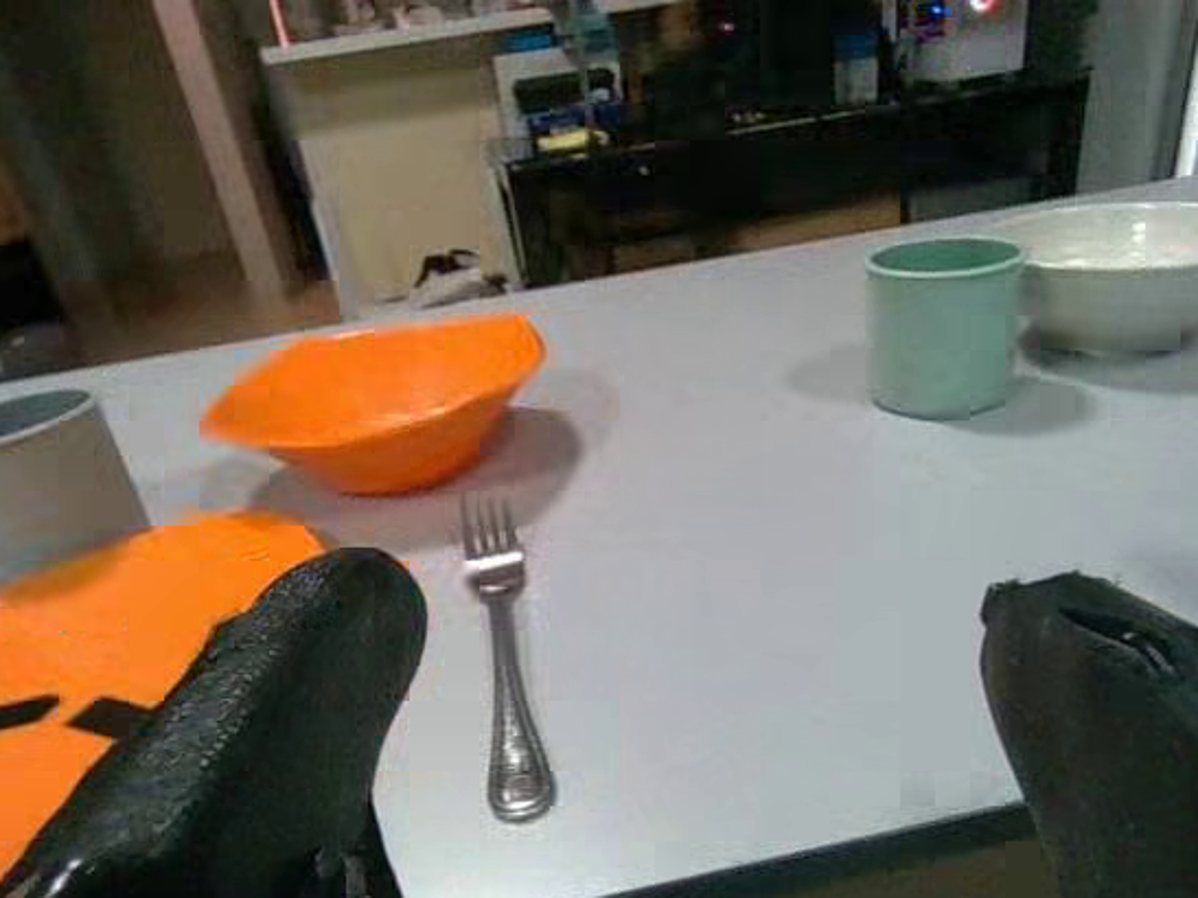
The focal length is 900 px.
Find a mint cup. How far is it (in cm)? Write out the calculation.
Position in the image: (942, 296)
Opposite edges: (870, 329), (1017, 329)
Apparent size = 1017 - 870 = 147 px
Actual size ≈ 7.3 cm
Distance = focal length × actual size / apparent size = 900 × 7.3 / 147 = 44.7 cm
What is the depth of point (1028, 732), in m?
0.091
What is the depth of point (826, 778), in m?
0.267
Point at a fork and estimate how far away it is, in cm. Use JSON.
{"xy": [496, 568], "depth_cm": 39.4}
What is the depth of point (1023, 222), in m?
0.578
